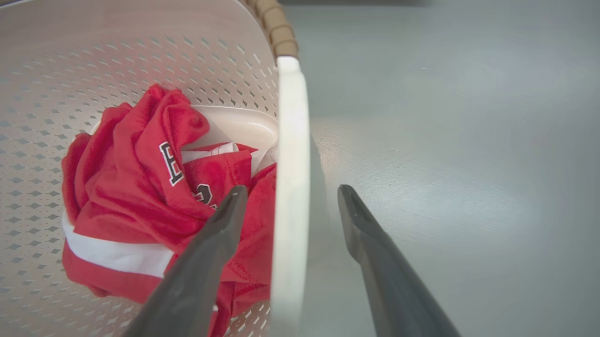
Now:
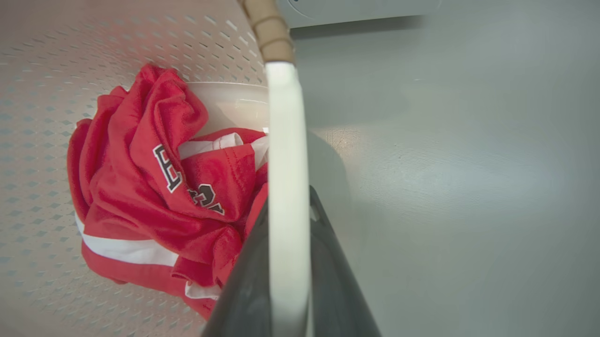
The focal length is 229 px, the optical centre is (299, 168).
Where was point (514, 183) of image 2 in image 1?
[499, 201]
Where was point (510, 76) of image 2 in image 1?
[487, 100]
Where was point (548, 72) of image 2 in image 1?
[521, 97]
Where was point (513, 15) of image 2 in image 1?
[486, 46]
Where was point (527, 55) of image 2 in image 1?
[501, 81]
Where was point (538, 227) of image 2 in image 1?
[525, 245]
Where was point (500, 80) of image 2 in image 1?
[478, 103]
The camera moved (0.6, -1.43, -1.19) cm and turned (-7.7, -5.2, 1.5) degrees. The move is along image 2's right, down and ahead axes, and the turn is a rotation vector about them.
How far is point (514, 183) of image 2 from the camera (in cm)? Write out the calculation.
Match in image 1: (499, 201)
Lens distortion: too large to triangulate
Depth ≈ 19.7 cm
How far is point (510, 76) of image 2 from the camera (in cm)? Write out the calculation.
Match in image 1: (487, 100)
Lens distortion: too large to triangulate
Depth ≈ 19.5 cm
